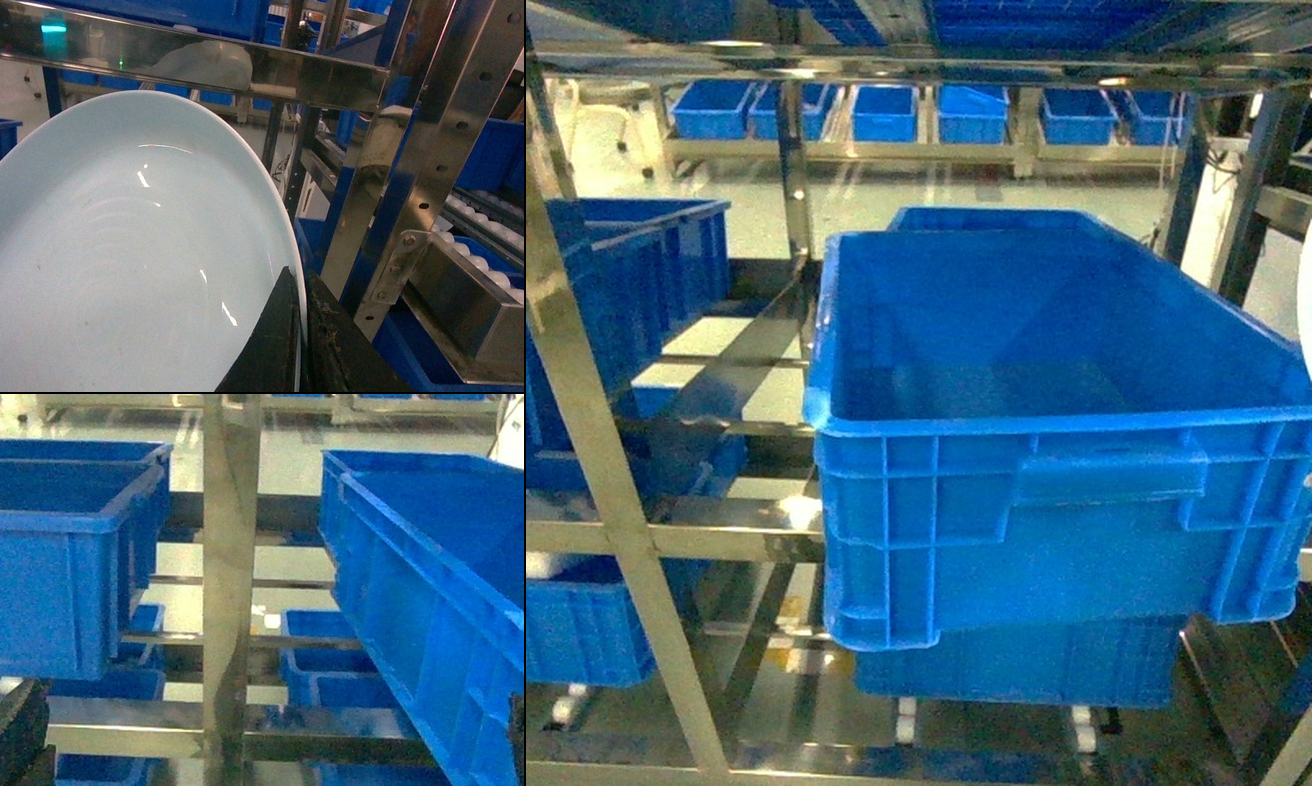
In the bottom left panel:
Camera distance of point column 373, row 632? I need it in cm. 62.7 cm
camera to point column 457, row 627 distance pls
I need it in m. 0.441 m
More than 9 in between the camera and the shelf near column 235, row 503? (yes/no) yes
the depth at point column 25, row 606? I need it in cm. 52.6 cm
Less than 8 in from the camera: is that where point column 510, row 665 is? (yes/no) no
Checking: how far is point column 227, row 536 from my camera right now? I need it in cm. 41.6 cm
